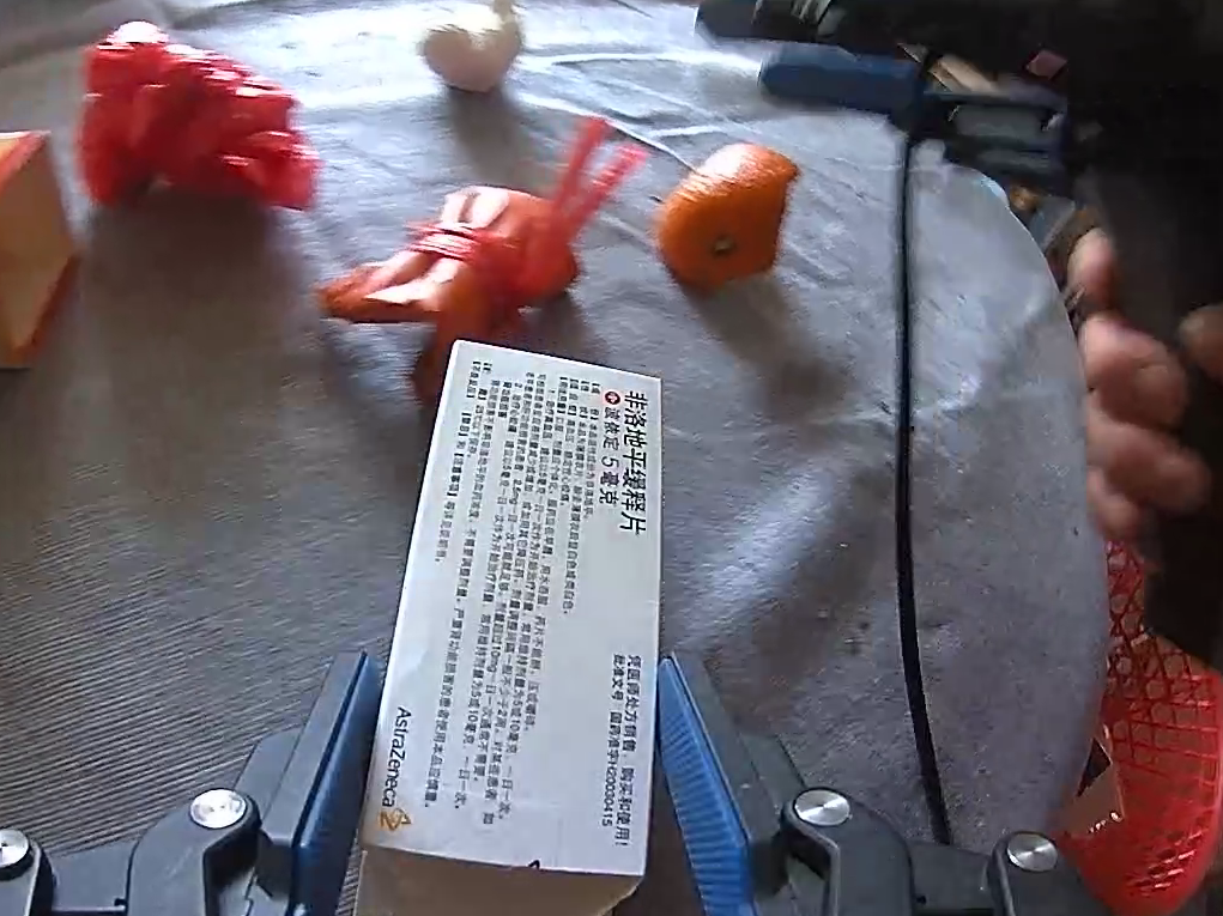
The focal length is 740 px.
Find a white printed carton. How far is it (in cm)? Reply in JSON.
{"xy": [508, 798], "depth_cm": 9.9}
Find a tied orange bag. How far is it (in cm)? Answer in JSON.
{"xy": [495, 252], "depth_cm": 17.9}
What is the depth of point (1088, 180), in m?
0.123
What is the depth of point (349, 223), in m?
0.212
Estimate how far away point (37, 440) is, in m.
0.152
